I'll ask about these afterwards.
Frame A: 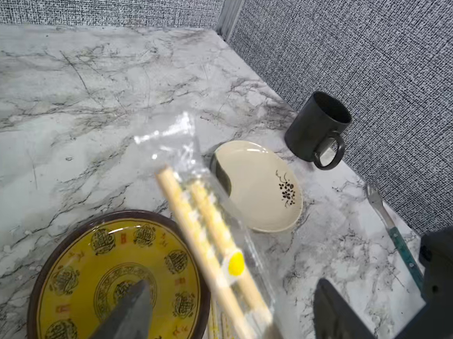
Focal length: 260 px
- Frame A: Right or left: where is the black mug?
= right
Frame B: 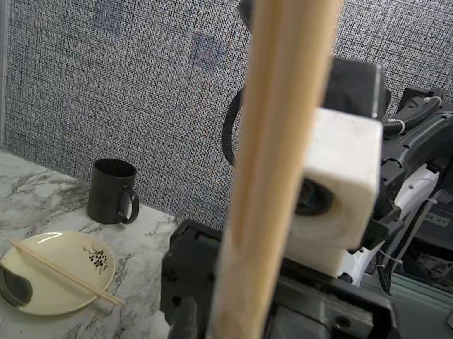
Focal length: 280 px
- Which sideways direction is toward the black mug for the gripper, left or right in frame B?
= left
